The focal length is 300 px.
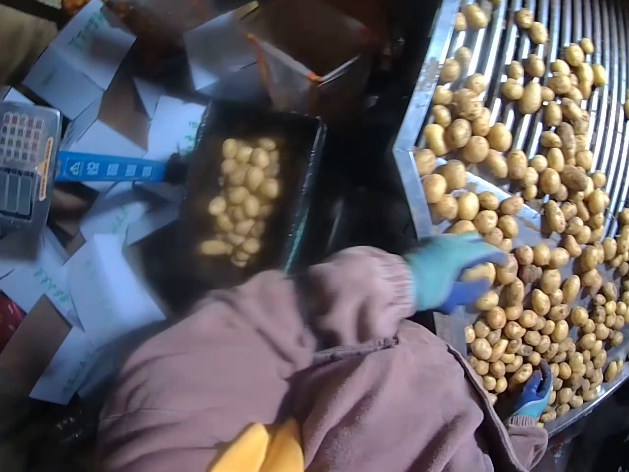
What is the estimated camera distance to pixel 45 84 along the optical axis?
0.654 m

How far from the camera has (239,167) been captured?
67.8 cm

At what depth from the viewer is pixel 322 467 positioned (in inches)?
5.62

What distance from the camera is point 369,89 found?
77.2cm

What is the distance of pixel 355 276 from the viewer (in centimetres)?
29.3

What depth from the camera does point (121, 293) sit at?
918 mm

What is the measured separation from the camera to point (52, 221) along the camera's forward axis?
2.867ft

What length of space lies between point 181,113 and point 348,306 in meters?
1.021

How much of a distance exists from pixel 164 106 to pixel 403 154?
1000 mm

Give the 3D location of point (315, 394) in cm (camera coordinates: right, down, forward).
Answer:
(0.3, 14.8, 25.4)

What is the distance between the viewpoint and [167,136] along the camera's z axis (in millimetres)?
970

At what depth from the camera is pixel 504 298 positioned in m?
0.451

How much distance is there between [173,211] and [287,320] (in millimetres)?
928

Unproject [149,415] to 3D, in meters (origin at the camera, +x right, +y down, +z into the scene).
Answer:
(-0.101, 0.116, 0.146)

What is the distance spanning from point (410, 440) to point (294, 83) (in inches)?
29.47

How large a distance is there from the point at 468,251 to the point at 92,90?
3.670 feet

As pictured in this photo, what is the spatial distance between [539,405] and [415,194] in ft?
1.471

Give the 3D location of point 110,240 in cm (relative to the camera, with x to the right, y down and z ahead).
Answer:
(-76.2, 2.6, 94.6)
